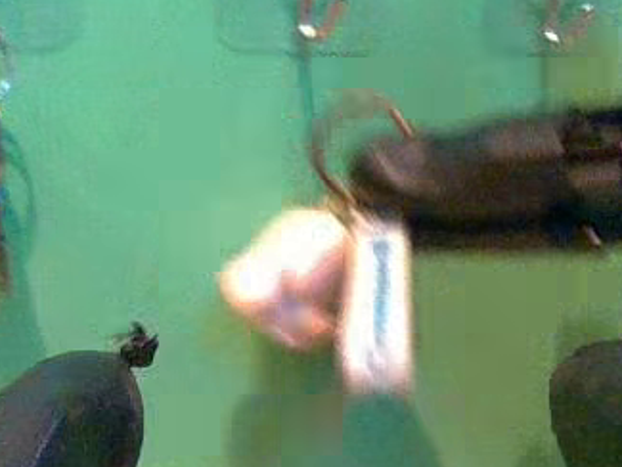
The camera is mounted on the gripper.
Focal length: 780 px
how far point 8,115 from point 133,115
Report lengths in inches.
1.2 in

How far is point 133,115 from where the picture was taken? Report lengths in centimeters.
20.6 cm

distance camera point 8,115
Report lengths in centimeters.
19.0 cm

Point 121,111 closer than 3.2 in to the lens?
no

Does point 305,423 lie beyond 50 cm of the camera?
no

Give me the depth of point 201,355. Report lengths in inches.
9.1 in

